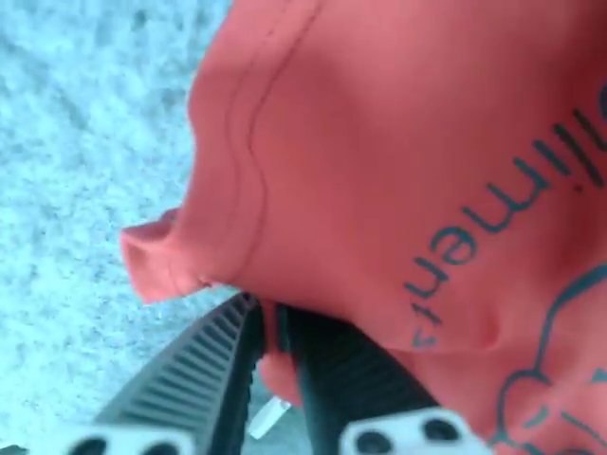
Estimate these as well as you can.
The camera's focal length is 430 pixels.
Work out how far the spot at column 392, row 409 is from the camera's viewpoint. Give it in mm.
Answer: About 84 mm
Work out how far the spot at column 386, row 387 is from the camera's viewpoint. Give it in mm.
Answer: About 90 mm
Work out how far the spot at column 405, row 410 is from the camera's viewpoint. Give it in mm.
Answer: About 83 mm
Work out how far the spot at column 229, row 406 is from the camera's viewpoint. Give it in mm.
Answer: About 90 mm
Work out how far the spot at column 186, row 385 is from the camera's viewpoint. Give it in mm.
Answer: About 89 mm
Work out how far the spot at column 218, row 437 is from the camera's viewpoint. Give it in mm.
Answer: About 80 mm
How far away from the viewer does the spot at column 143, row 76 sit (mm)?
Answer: About 108 mm
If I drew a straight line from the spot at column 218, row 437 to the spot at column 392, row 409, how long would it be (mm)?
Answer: About 33 mm
